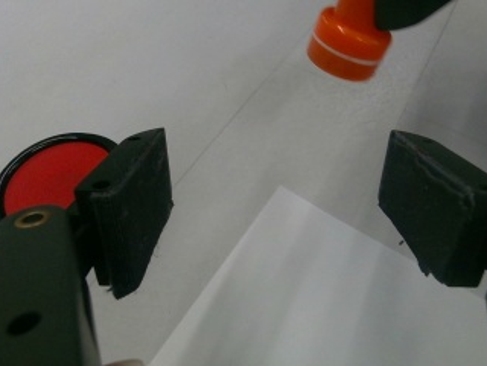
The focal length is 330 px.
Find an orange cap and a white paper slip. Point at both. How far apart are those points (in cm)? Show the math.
Orange cap: at (349, 43), depth ≈ 10.4 cm
White paper slip: at (315, 299), depth ≈ 14.9 cm
Gap in the image plane ≈ 9.7 cm
Depth gap = 14.9 - 10.4 = 4.5 cm
Distance = sqrt(gap in the image plane^2 + depth gap^2) = sqrt(9.7^2 + 4.5^2) = 10.7 cm
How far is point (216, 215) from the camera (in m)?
0.171
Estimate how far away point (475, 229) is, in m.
0.066
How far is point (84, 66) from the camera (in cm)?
23.1
